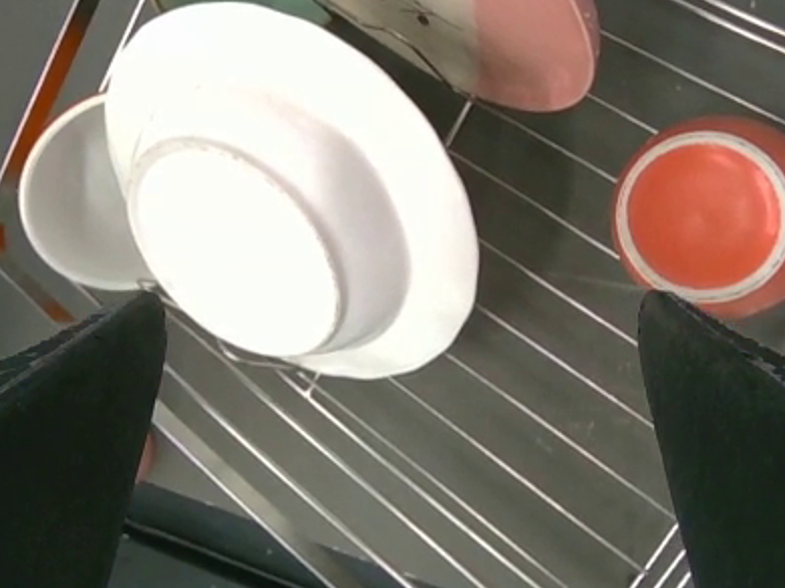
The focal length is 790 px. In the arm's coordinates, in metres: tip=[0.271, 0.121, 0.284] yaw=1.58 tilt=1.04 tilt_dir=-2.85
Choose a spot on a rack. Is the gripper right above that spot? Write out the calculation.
Rack: at (490, 476)
Where the gripper would land: (636, 292)
Offset right in the picture ≈ -0.080 m
Offset up in the picture ≈ -0.099 m
Picture right, in the arm's axes = (cos(yaw), sin(yaw)) = (cos(1.58), sin(1.58)) = (-0.009, 1.000)
Picture up, in the arm's axes = (-sin(yaw), cos(yaw)) = (-1.000, -0.009)
Move = offset right × picture right + offset up × picture up = -0.080 × (-0.009, 1.000) + (-0.099) × (-1.000, -0.009) = (0.100, -0.079) m
Target = tip + move = (0.271, 0.121) + (0.100, -0.079) = (0.371, 0.042) m
Distance to move = √(0.100² + (-0.079)²) = 0.127 m
Lined up (within 0.02 m)? 0.127 ≥ 0.02, so no
